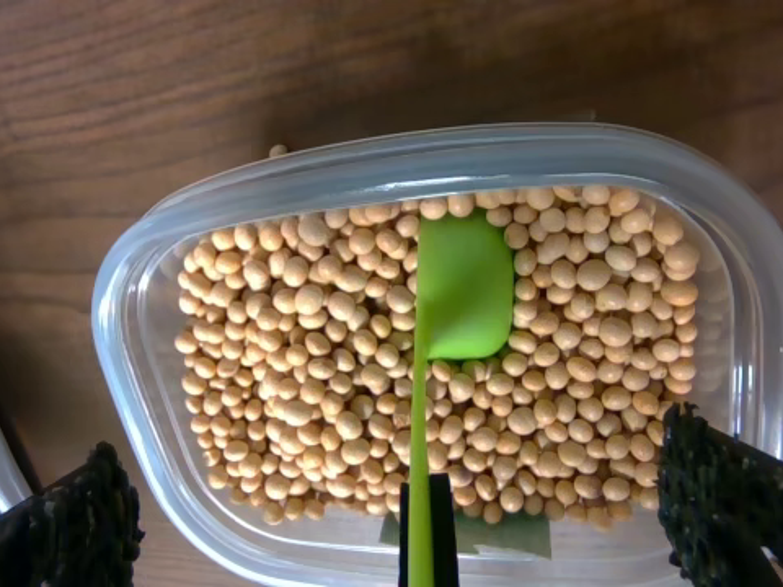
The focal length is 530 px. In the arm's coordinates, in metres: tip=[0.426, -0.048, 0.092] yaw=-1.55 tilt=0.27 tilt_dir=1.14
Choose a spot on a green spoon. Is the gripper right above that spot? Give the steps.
Green spoon: at (464, 318)
Where the gripper would land: (424, 364)
Gap right in the image ~ 0.010 m
Gap up in the image ~ 0.015 m
Image right, in the arm's axes = (cos(yaw), sin(yaw)) = (cos(-1.55), sin(-1.55)) = (0.021, -1.000)
Image up, in the arm's axes = (-sin(yaw), cos(yaw)) = (1.000, 0.021)
Move = gap right * image right + gap up * image up = 0.010 * (0.021, -1.000) + 0.015 * (1.000, 0.021) = (0.015, -0.010) m
Target = tip + move = (0.426, -0.048) + (0.015, -0.010) = (0.441, -0.058) m
Length of the move = sqrt(0.015**2 + (-0.010)**2) = 0.018 m
Lined up (within 0.02 m)? 0.018 < 0.02, so yes
